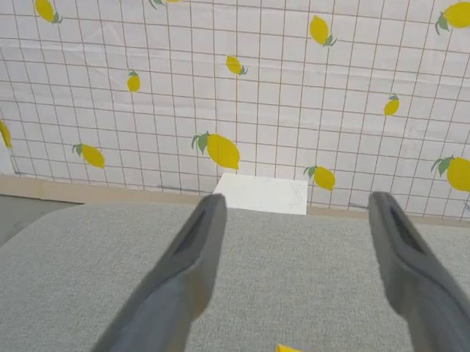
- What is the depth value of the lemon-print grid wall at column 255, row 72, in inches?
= 32.1
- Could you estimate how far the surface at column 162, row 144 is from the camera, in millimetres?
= 947
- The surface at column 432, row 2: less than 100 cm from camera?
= yes
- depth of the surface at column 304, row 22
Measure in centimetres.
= 74.7
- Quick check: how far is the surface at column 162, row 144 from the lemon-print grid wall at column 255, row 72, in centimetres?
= 30.1
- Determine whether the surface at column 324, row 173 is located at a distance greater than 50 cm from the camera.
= yes
